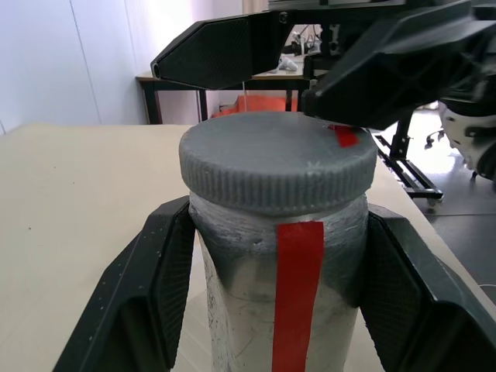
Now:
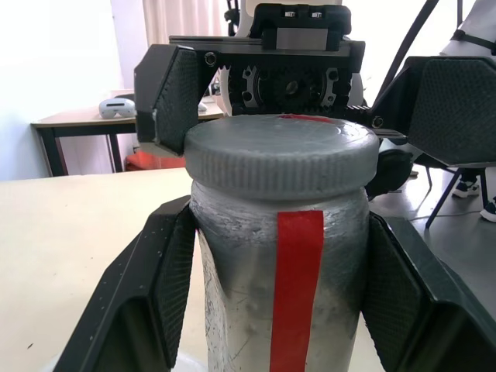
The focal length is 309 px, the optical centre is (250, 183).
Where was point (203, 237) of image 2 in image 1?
on the gripper
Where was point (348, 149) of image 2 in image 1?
moved
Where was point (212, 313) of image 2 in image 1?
on the gripper
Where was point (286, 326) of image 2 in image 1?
moved
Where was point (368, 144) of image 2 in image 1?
on the gripper
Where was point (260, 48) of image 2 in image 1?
out of view
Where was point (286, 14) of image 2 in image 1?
out of view
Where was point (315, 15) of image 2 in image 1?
out of view
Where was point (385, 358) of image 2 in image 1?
on the gripper
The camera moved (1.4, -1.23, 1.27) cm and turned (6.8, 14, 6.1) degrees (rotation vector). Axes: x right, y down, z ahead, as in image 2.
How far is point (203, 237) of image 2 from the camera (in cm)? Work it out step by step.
Same point in image 1: it moves with the camera, so can't triangulate
Depth by eye: about 8.2 cm
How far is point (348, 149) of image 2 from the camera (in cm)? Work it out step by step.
Same point in image 1: it moved, so can't triangulate
Depth by eye: about 6.6 cm
